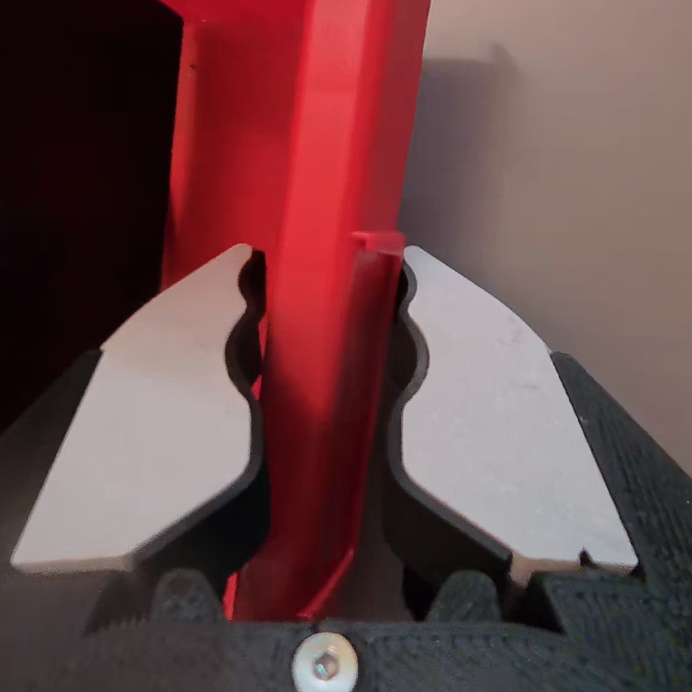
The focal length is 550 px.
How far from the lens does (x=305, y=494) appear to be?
0.369 ft

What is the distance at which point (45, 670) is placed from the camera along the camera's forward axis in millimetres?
52

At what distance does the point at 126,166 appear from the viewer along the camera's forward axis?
14.2cm

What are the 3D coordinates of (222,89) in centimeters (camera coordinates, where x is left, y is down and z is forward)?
(3.5, -7.3, 14.9)

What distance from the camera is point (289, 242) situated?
0.333ft

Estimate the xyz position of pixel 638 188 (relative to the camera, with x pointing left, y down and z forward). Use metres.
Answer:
(-0.065, -0.036, 0.123)

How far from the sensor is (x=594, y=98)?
0.402 feet

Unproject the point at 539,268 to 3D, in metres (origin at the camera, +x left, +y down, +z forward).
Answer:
(-0.047, -0.020, 0.134)

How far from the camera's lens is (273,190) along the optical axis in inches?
5.82

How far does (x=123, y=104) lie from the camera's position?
0.135 m

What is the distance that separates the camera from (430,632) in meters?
0.056

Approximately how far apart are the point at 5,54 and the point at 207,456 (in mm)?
93

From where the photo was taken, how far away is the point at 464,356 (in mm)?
94
